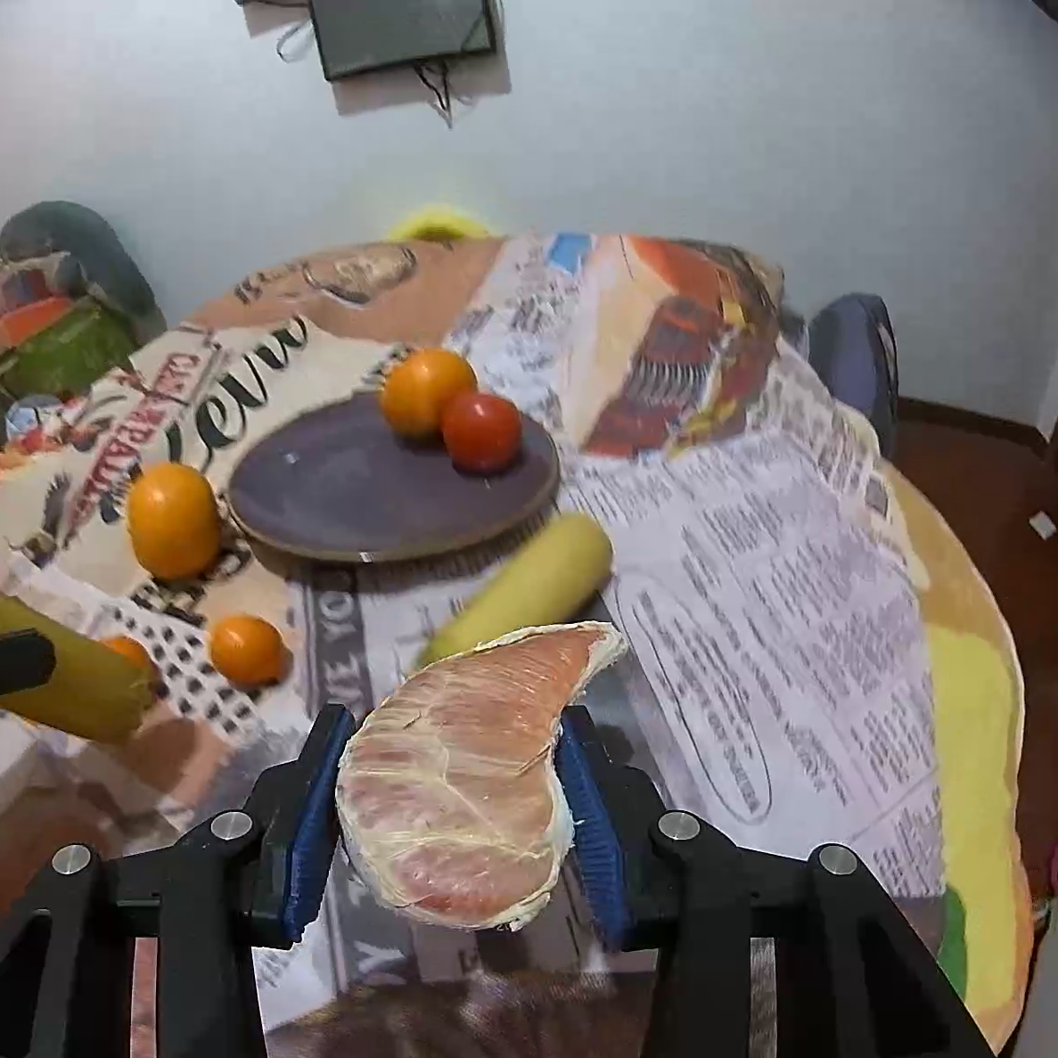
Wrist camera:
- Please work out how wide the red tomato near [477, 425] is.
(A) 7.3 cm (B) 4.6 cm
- (B) 4.6 cm
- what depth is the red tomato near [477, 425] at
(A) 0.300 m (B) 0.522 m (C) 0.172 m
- (A) 0.300 m
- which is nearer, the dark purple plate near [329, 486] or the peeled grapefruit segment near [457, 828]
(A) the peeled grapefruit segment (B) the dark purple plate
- (A) the peeled grapefruit segment
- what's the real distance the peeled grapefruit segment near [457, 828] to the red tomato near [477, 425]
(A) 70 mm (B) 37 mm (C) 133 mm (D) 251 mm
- (D) 251 mm
